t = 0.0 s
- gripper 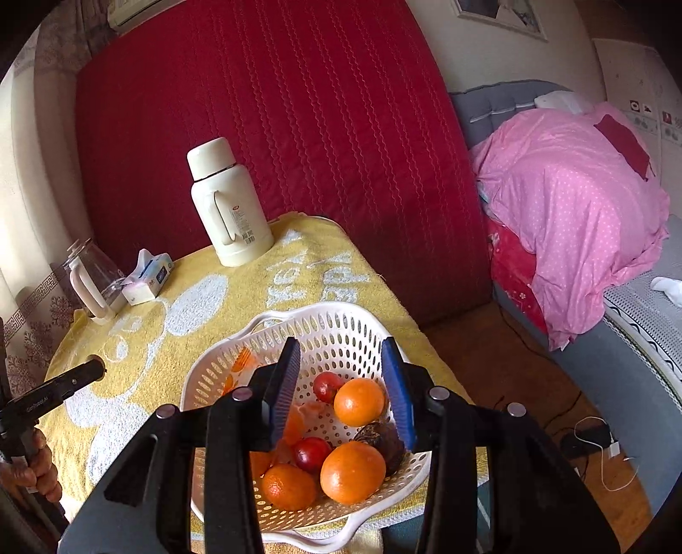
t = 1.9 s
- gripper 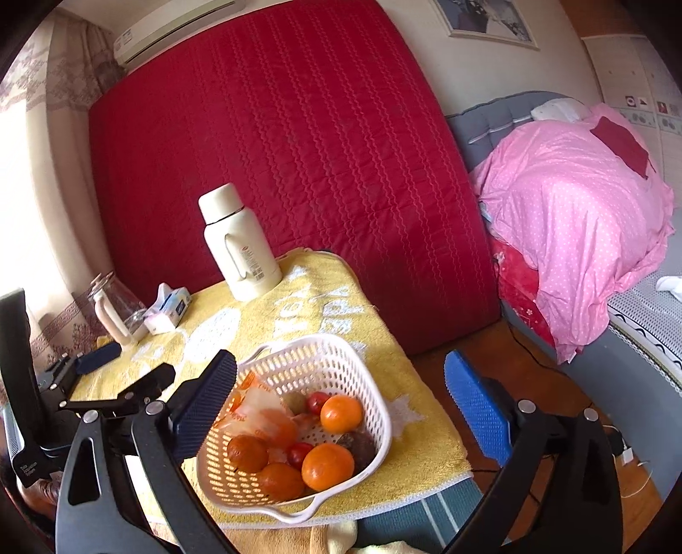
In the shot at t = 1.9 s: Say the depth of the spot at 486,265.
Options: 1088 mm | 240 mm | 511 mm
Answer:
1088 mm
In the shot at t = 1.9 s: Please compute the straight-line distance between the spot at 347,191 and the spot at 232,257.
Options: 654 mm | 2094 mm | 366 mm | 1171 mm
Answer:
654 mm
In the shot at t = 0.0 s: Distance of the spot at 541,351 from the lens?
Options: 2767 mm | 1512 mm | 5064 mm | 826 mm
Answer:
826 mm
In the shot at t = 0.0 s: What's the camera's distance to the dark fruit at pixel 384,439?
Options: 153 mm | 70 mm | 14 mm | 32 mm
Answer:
153 mm
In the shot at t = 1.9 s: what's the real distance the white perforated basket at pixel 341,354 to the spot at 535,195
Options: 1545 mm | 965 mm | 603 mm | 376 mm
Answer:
965 mm
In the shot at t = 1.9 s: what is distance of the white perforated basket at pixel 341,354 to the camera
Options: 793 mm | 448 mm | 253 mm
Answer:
253 mm
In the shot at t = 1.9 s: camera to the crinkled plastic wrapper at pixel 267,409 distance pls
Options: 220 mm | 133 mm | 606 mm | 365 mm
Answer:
220 mm
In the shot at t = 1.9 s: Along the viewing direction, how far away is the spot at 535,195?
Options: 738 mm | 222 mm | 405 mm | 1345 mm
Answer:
738 mm
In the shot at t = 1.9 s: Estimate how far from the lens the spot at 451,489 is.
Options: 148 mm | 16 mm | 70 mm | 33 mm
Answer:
148 mm
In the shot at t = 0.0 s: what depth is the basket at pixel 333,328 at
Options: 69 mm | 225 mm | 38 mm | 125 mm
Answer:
225 mm
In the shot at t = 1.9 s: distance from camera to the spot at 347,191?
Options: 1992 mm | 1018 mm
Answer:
1018 mm
